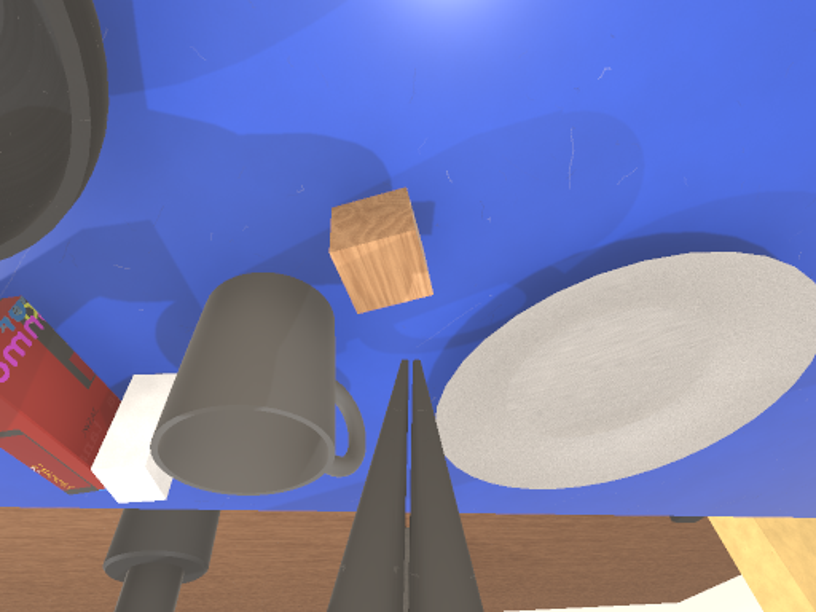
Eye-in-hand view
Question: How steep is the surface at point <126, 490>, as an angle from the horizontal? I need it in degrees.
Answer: Roughly 0°.

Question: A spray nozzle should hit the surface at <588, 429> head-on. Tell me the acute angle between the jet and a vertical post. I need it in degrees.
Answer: Roughly 1°.

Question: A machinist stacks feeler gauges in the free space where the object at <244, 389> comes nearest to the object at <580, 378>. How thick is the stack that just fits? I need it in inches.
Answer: Roughly 1.9 in.

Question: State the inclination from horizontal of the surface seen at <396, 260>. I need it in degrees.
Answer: Roughly 0°.

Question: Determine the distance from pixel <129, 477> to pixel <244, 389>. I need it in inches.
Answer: Roughly 4.4 in.

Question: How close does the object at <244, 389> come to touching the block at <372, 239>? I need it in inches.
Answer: Roughly 1.0 in.

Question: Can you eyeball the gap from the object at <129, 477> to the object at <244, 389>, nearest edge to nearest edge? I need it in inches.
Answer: Roughly 1.4 in.

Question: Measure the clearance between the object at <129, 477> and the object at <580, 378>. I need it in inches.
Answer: Roughly 6.0 in.

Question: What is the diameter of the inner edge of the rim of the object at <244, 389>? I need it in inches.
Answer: Roughly 2.6 in.

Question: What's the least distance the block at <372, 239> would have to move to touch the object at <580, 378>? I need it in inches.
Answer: Roughly 2.1 in.

